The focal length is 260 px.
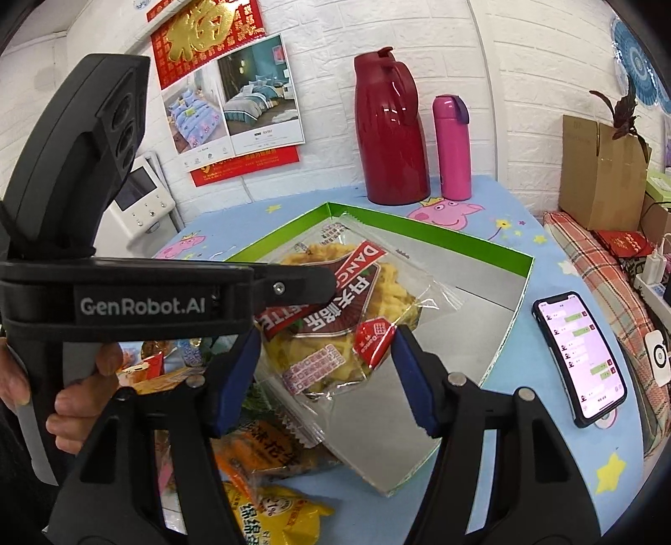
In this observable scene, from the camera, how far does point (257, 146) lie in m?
0.58

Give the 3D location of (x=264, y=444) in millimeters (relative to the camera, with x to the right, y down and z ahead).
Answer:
(-38, 117, 134)

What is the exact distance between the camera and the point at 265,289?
9.9 centimetres

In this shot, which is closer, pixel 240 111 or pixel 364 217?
pixel 364 217

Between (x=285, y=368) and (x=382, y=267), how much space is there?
0.234 ft

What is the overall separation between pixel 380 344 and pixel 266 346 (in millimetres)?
58

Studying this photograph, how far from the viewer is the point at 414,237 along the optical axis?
0.888ft

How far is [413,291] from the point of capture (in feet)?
0.41

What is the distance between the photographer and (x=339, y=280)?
5.27 inches

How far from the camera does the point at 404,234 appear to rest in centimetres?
28.2

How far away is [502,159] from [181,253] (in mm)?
789

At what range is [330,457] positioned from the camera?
0.14m

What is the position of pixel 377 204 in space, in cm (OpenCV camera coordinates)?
(10.6, -11.8, 49.8)

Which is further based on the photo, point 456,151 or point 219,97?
point 219,97

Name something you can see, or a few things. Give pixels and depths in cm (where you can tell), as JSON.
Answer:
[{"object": "phone", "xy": [581, 356]}, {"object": "box", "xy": [461, 243], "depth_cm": 22.4}]

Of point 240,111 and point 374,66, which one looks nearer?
point 374,66

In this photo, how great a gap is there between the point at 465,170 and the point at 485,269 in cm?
27.4

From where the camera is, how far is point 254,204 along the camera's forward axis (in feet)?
2.23
